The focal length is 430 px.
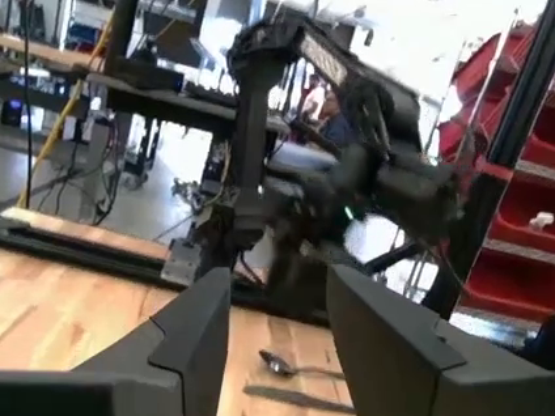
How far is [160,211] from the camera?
3.200 m

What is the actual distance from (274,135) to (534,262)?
1.562 metres

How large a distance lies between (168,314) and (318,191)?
39.3 centimetres

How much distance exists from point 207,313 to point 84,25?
5.182m

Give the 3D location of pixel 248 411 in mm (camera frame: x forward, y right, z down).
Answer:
(455, -33, 221)

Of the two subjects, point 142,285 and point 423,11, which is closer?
point 142,285

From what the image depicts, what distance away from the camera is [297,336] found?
0.640 meters

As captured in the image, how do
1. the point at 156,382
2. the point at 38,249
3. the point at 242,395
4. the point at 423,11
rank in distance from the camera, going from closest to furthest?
the point at 156,382
the point at 242,395
the point at 38,249
the point at 423,11

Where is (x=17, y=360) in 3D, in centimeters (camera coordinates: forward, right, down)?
(41.4, -27.0, 15.8)

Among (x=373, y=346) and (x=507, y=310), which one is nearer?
(x=373, y=346)

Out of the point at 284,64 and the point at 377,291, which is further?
the point at 284,64

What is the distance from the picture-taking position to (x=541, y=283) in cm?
193.7

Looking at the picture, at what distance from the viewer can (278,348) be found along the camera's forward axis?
59.5 centimetres

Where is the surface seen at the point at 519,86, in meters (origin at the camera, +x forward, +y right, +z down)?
(0.628, 0.340, -0.172)

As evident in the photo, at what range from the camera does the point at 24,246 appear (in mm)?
619

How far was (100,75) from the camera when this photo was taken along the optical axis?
0.896 m

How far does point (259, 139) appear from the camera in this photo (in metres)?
0.645

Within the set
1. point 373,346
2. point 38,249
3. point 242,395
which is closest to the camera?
point 373,346

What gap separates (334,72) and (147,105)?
53.3 centimetres

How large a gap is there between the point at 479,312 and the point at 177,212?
2.233 meters

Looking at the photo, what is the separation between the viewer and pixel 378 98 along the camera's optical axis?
18.17 inches

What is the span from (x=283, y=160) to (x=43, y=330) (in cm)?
60.0

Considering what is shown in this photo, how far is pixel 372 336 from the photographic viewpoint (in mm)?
80
